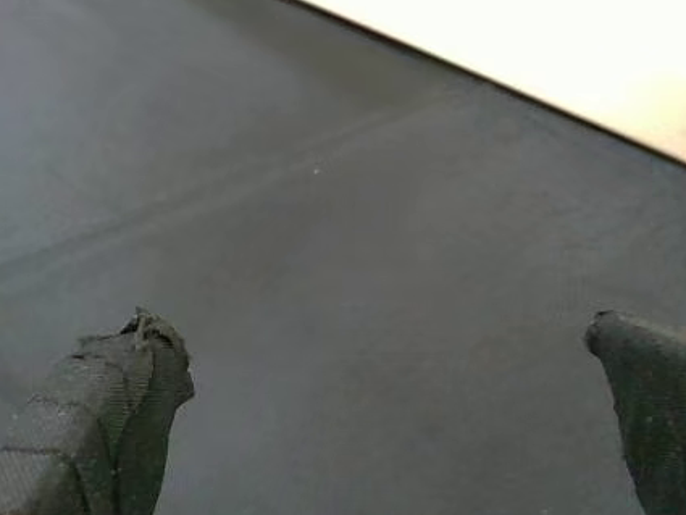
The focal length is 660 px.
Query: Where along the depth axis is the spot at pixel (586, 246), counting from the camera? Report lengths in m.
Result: Approximately 0.232 m.
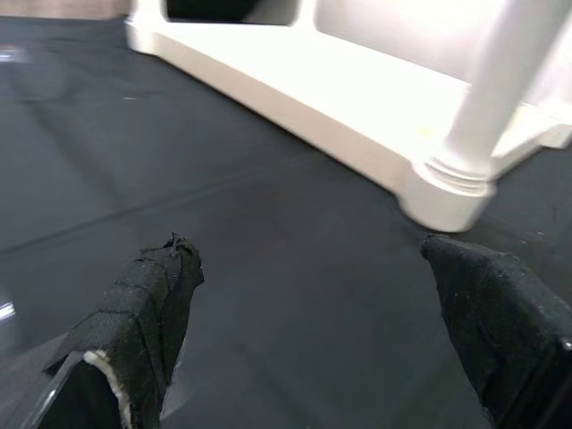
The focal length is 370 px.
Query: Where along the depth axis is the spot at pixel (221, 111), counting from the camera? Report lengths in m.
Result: Approximately 0.363 m.
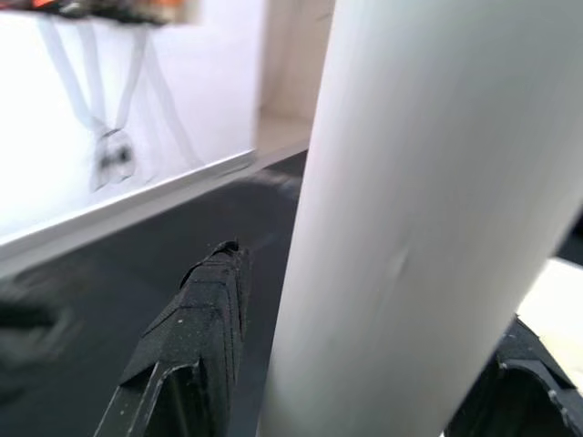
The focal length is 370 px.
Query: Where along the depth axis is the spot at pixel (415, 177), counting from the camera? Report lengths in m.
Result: Approximately 0.048 m.
